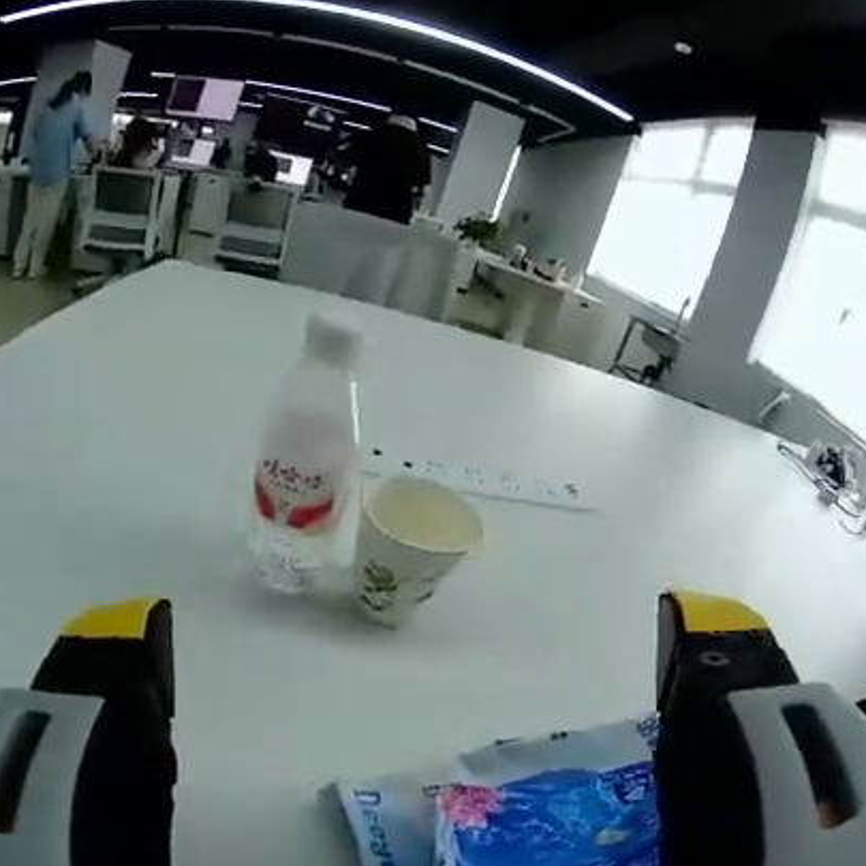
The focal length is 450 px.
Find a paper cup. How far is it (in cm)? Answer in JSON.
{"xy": [415, 527], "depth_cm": 26.8}
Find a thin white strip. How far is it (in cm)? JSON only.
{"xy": [430, 33], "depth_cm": 299.3}
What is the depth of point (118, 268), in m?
2.28
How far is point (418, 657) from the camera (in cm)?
24.9
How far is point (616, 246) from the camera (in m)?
3.74
